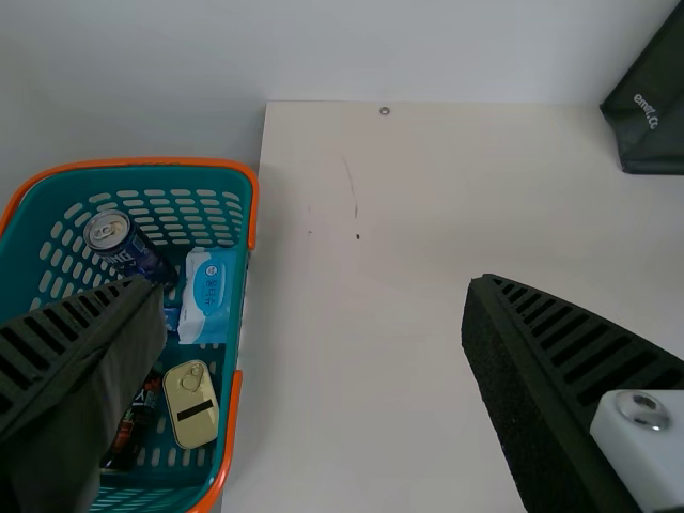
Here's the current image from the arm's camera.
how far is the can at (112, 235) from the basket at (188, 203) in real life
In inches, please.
4.1
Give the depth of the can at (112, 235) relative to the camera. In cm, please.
48.6
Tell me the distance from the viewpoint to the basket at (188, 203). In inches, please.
21.8
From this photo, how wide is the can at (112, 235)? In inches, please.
2.0
